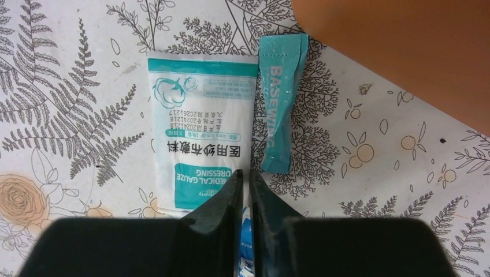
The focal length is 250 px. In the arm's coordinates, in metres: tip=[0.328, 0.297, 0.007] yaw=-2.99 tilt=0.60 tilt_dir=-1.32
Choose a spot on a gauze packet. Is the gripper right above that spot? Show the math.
Gauze packet: at (199, 145)
Going straight down, the gripper lands at: (246, 172)
Error right in the picture ≈ -0.028 m
Error up in the picture ≈ 0.016 m
Picture right, in the arm's axes = (cos(yaw), sin(yaw)) = (cos(-2.99), sin(-2.99)) = (-0.989, -0.151)
Picture up, in the arm's axes = (-sin(yaw), cos(yaw)) = (0.151, -0.989)
Move = error right × picture right + error up × picture up = -0.028 × (-0.989, -0.151) + 0.016 × (0.151, -0.989) = (0.030, -0.012) m
New position = tip + move = (0.328, 0.297) + (0.030, -0.012) = (0.358, 0.285) m
Length of the move = √(0.030² + (-0.012)²) = 0.032 m
Lined up (within 0.02 m)? 0.032 ≥ 0.02, so no
